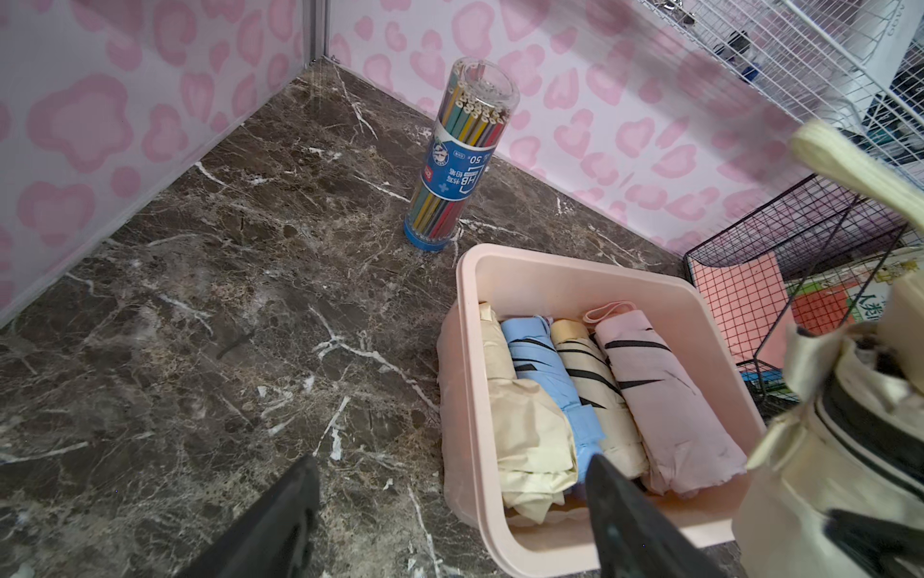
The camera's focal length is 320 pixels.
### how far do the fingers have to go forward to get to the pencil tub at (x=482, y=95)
25.7 centimeters

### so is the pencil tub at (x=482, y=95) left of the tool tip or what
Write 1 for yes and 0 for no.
0

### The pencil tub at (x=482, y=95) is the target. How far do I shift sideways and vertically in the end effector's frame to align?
2.7 centimeters right; 10.1 centimeters up

